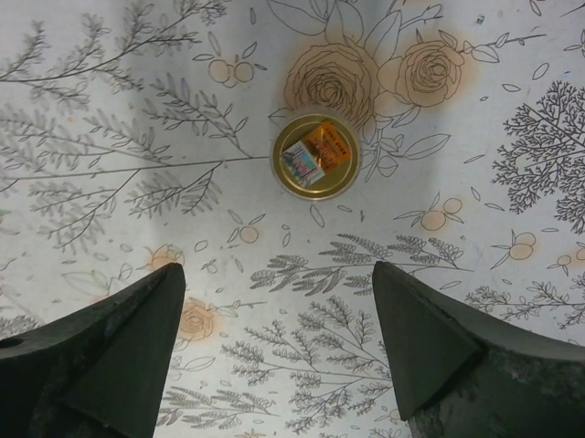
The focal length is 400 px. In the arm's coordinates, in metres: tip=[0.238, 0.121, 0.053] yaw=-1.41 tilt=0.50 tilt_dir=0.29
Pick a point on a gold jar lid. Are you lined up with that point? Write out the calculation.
Gold jar lid: pixel (328, 187)
Where the gripper would land: (285, 224)
Error right in the image: about 0.020 m
Error up in the image: about 0.023 m
Image right, in the arm's axes = (cos(yaw), sin(yaw)) = (cos(-1.41), sin(-1.41)) = (0.160, -0.987)
Image up, in the arm's axes = (-sin(yaw), cos(yaw)) = (0.987, 0.160)
Move = error right * image right + error up * image up = 0.020 * (0.160, -0.987) + 0.023 * (0.987, 0.160) = (0.026, -0.016) m
Target = tip + move = (0.238, 0.121) + (0.026, -0.016) = (0.264, 0.105) m
Distance to move = sqrt(0.026^2 + (-0.016)^2) = 0.031 m
Lined up (within 0.02 m)? 0.031 >= 0.02, so no
